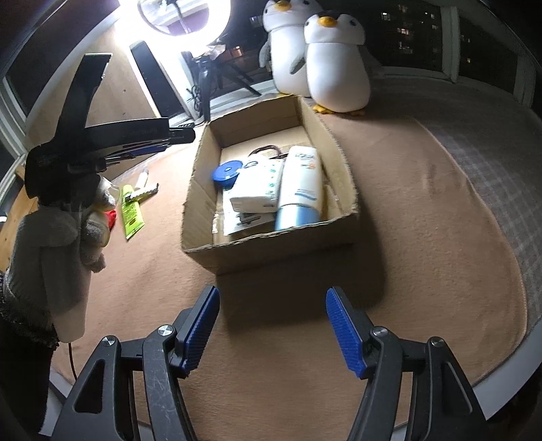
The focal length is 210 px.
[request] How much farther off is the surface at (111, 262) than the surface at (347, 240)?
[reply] 4.3 inches
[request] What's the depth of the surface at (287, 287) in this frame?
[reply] 8.1 inches
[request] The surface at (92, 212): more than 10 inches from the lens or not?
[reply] no
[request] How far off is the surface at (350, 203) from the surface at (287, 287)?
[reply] 4.1 inches
